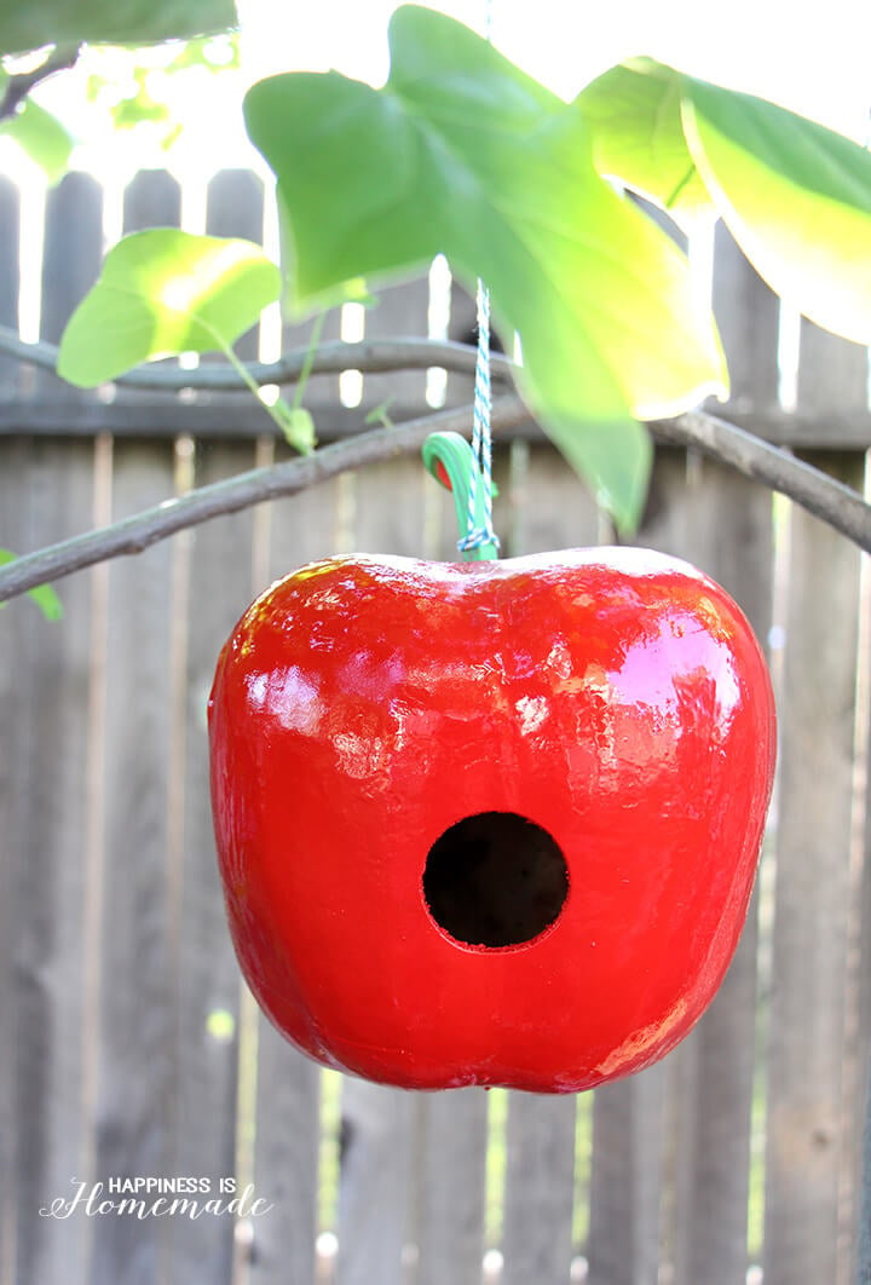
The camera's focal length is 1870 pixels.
Prompt: I want to know how far the green leaf near (166, 303) is from the green plastic stem near (459, 484). Answer in cm. Reply in plain English.
Response: Measured in 3D, the distance from the green leaf near (166, 303) to the green plastic stem near (459, 484) is 11.4 cm.

Prompt: Please tell me the depth of the hanging string near (480, 437) as seen from the camera. Answer in cm. Reply in plain English.
Response: The hanging string near (480, 437) lies at roughly 51.7 cm from the camera.

Prompt: distance camera the dark hole opening near (495, 879)
Answer in cm. Reply in plain English.
Response: Relative to the camera, the dark hole opening near (495, 879) sits at a depth of 58.6 cm.

Prompt: Is the red apple birdhouse near (491, 811) nearer to the camera than the green leaf near (166, 303), or the other way round? Reply in plain English.
Response: In this photo, of the green leaf near (166, 303) and the red apple birdhouse near (491, 811), the one closer to the camera is the red apple birdhouse.

Prompt: Give me the direct distance from the hanging string near (480, 437) to the red apple birdhouse near (491, 811). Answer in cm. Reply in plain English.
Response: The red apple birdhouse near (491, 811) lies at a distance from the hanging string near (480, 437) of about 10.6 cm.

Prompt: Depth check: is pixel (500, 860) in front of pixel (405, 35) from the camera's point of view? Reply YES or NO.
Response: NO.

Prompt: Need to know how much deeper the green plastic stem near (459, 484) is than pixel (472, 186). Answer in cm. Reply in plain English.
Response: The green plastic stem near (459, 484) is farther from the camera than pixel (472, 186) by 20.9 cm.

